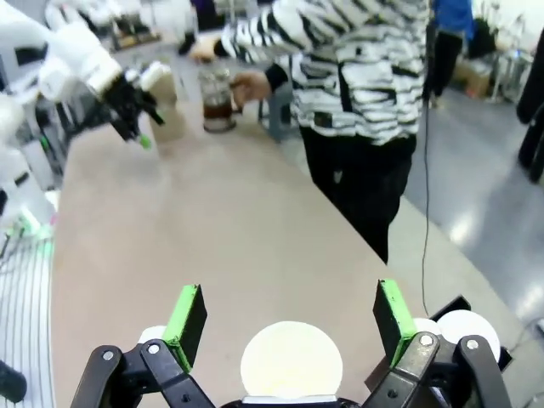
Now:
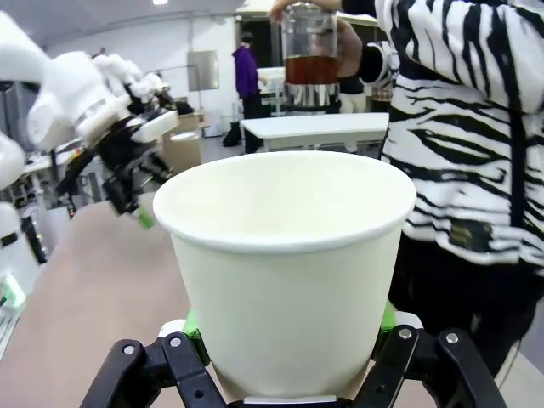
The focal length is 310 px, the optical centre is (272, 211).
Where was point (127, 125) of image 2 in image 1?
[128, 78]
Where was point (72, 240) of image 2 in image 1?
[76, 167]
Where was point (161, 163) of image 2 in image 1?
[150, 99]
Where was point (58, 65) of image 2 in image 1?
[60, 37]
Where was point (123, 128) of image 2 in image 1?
[126, 82]
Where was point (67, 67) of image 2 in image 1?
[71, 40]
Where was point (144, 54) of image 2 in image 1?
out of view
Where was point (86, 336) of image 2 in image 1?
[113, 231]
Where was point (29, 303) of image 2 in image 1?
[58, 222]
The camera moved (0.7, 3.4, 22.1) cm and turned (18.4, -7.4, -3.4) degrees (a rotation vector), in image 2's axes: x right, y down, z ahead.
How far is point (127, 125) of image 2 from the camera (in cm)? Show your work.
In image 1: (128, 78)
Lens distortion: too large to triangulate
Estimated depth ≈ 42.1 cm
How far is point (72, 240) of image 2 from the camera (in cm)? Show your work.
In image 1: (76, 167)
Lens distortion: too large to triangulate
Estimated depth ≈ 62.8 cm
